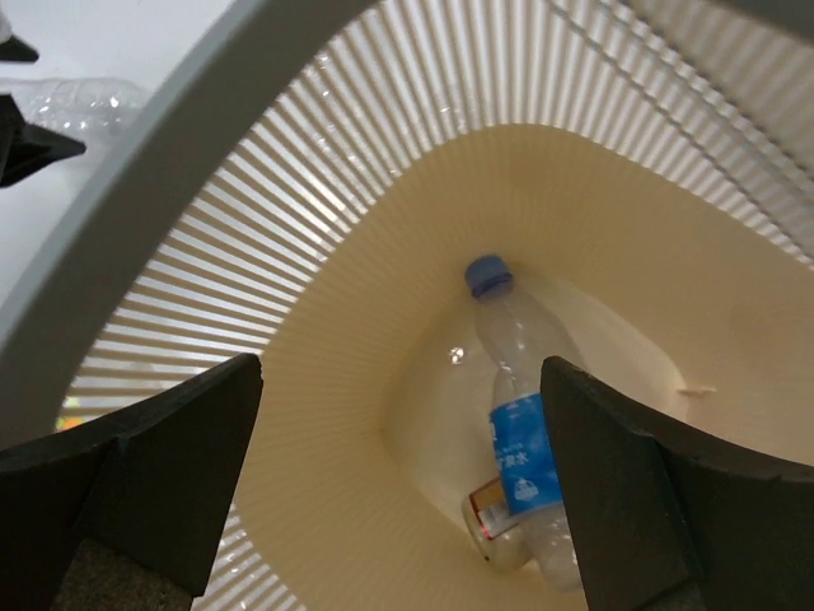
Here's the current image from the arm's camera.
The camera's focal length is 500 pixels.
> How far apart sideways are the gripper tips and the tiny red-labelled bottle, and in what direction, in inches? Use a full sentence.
The side-to-side move that centers the gripper on the tiny red-labelled bottle is 2.1 inches right.
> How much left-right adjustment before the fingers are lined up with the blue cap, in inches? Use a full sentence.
The lateral offset of the blue cap from the gripper fingertips is 2.1 inches right.
